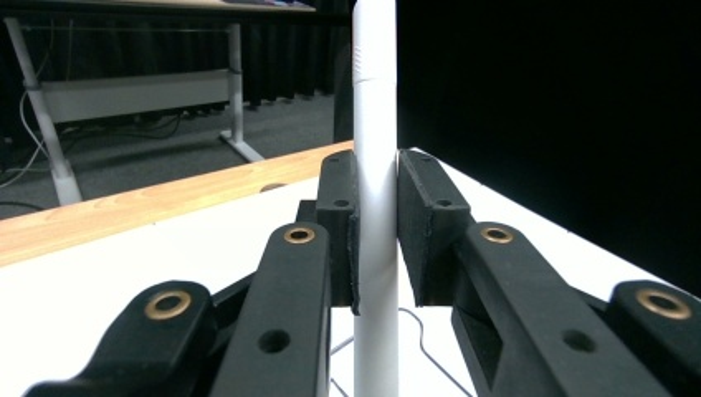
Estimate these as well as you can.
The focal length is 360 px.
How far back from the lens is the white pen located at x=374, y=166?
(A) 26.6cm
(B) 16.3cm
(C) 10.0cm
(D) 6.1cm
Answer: C
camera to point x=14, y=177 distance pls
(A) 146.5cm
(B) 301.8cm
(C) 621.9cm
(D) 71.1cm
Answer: A
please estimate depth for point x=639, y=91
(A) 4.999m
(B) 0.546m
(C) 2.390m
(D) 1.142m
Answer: B
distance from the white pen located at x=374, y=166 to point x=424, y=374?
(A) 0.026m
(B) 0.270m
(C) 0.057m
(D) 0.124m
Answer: D
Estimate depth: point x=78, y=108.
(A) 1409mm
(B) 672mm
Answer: A
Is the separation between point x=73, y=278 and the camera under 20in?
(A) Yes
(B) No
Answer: A
